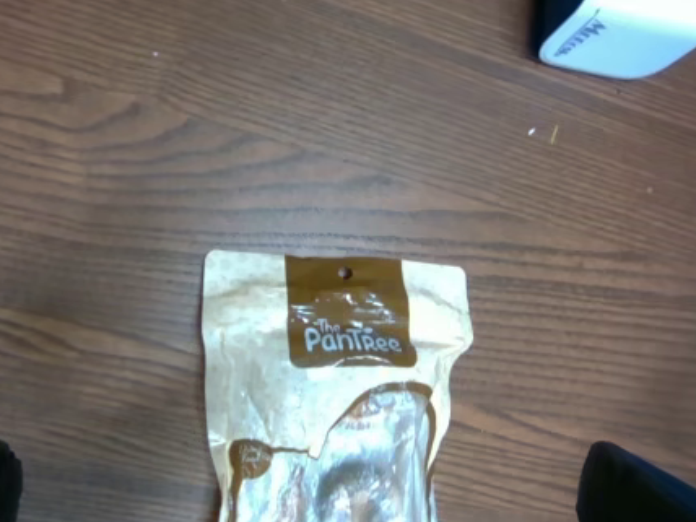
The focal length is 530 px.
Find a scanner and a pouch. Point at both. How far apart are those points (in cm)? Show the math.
Scanner: at (631, 28), depth ~ 29.8 cm
Pouch: at (330, 395), depth ~ 27.2 cm
Difference across the image ~ 26.7 cm
Depth difference = 29.8 - 27.2 = 2.6 cm
Straight-line distance = sqrt(difference across the image**2 + depth difference**2) = sqrt(26.7**2 + 2.6**2) = 26.8 cm
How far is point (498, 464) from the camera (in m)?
0.32
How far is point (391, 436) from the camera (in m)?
0.29
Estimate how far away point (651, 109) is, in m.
0.36
